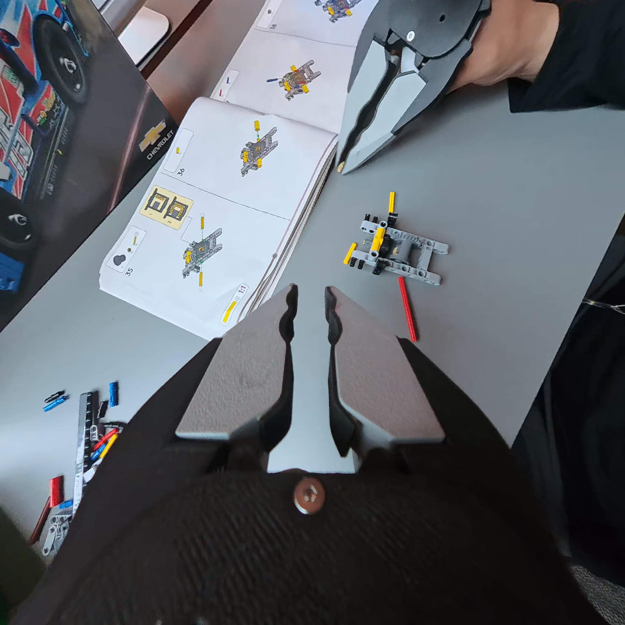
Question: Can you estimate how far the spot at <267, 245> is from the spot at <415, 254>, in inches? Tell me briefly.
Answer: 6.0 inches

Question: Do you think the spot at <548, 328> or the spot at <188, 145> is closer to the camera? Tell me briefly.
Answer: Should be the spot at <548, 328>.

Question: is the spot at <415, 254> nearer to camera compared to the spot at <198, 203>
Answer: Yes.

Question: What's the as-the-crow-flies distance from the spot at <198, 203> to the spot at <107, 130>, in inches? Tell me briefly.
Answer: Close to 4.3 inches.

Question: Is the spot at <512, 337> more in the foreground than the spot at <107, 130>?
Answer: Yes.

